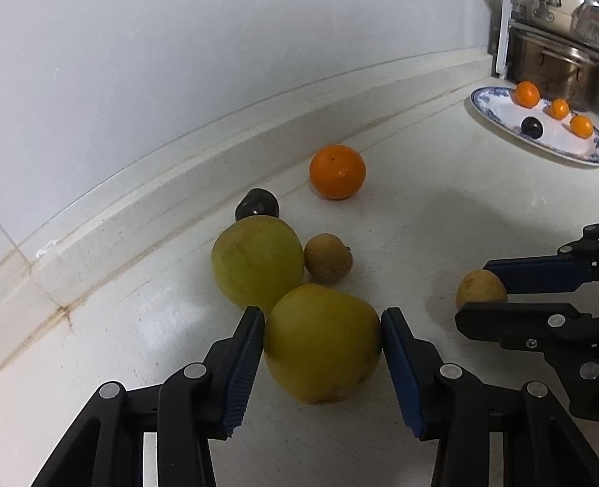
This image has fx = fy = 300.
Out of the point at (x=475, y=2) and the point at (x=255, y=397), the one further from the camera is the point at (x=475, y=2).
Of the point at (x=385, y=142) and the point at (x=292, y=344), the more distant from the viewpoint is the point at (x=385, y=142).
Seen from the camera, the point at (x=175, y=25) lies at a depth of 14 centimetres.
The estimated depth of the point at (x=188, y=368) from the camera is 8 centimetres.
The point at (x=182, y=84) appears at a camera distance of 17 centimetres.
